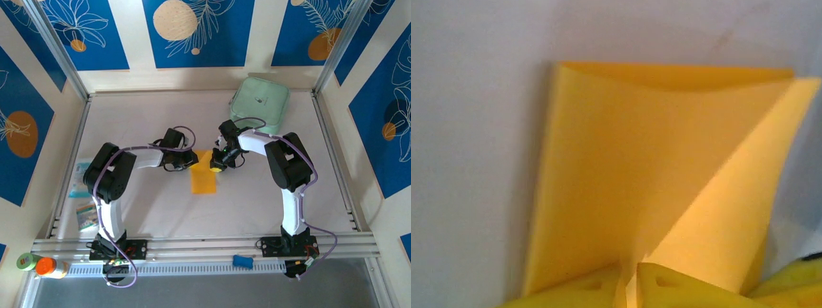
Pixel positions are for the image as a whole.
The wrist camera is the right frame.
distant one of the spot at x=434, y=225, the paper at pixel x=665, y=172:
The paper at pixel x=665, y=172.
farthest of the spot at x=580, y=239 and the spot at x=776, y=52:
The spot at x=776, y=52.
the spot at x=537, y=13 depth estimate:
6cm.
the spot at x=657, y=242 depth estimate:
10cm.
